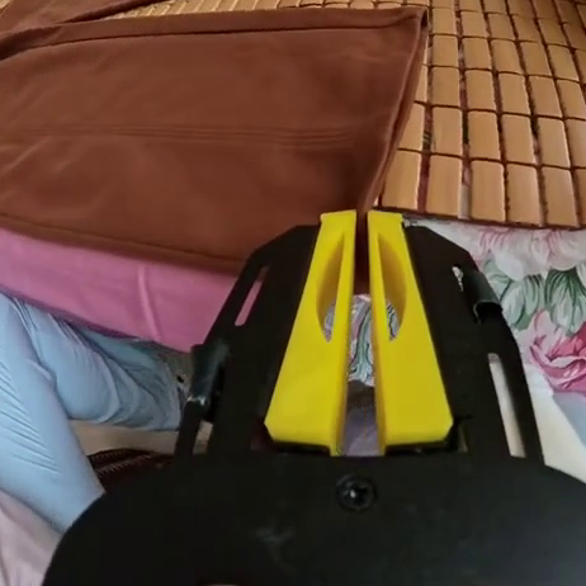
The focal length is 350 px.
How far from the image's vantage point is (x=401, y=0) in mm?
242

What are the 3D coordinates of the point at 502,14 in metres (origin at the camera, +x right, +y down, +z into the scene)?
(0.186, -0.248, 0.216)

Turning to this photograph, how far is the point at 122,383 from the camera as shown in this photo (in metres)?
0.577

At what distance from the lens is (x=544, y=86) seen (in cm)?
19.3

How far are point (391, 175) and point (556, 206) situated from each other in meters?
0.111

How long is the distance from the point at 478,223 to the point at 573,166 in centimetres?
8.6

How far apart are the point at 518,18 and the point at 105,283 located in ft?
1.365

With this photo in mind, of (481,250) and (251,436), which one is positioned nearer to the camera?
(251,436)

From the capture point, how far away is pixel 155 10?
33.7cm

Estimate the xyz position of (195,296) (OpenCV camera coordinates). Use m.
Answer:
(-0.063, 0.003, 0.231)

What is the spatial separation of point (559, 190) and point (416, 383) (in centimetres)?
19.9

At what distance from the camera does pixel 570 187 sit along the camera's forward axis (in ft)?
0.580

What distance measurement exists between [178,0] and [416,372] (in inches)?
18.95

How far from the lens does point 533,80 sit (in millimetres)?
196

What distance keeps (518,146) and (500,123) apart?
0.87 inches

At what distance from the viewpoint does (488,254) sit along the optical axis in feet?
0.623

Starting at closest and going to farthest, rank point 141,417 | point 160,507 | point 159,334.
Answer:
1. point 160,507
2. point 159,334
3. point 141,417

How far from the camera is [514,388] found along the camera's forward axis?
6.3 cm

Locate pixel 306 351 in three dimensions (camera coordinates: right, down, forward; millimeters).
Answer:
(3, 13, 78)

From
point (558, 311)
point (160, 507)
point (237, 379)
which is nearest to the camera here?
point (160, 507)

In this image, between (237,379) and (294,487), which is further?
(237,379)

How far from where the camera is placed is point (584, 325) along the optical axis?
6.86 inches

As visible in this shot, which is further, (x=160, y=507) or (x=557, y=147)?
(x=557, y=147)
